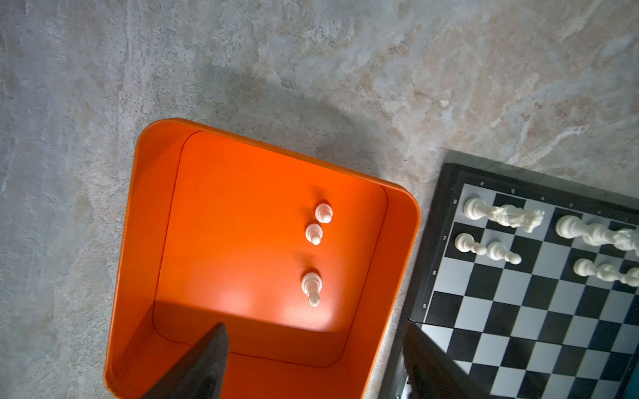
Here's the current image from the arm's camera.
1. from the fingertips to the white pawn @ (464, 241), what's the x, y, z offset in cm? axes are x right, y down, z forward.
13.3, -2.1, 10.4
